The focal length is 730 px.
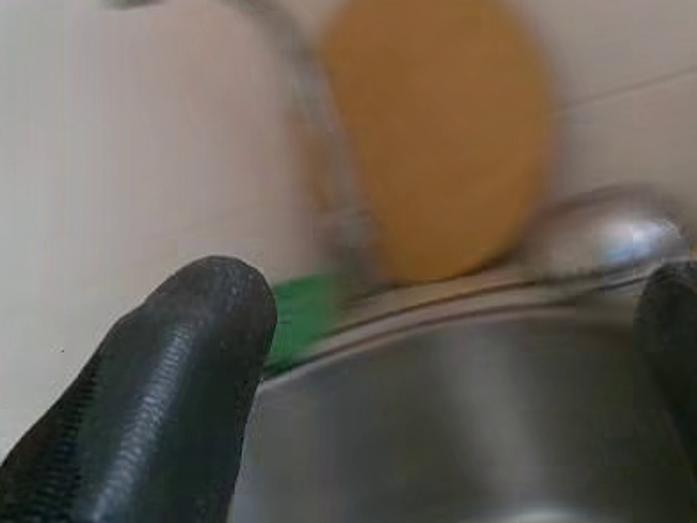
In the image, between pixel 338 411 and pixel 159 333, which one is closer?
pixel 159 333

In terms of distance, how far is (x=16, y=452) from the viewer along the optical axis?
0.07m

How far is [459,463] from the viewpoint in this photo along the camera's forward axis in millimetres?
542

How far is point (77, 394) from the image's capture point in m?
0.07

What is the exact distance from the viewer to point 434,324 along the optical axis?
551 mm

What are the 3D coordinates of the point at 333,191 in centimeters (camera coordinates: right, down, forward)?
(-1.3, -6.6, 67.4)

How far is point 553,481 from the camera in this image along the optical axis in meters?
0.51

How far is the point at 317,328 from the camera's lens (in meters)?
0.58

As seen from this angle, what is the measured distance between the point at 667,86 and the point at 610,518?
0.31m

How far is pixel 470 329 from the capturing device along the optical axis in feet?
1.74

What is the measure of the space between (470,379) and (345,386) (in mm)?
94

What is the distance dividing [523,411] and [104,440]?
48.1cm

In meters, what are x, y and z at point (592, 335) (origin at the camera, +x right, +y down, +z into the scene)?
(0.158, 0.048, 0.461)

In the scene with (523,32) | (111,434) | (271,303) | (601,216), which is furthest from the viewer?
(523,32)

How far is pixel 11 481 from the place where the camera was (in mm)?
64

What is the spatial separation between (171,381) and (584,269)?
1.477ft

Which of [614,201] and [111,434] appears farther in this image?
[614,201]

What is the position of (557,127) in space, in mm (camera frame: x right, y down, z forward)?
(175, -112, 589)

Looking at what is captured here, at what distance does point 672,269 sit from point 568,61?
1.694 feet

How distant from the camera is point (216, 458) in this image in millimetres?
83

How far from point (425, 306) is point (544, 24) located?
0.819 feet

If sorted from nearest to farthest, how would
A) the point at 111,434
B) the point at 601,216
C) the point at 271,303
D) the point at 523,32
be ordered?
the point at 111,434, the point at 271,303, the point at 601,216, the point at 523,32

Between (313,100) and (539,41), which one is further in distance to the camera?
(313,100)
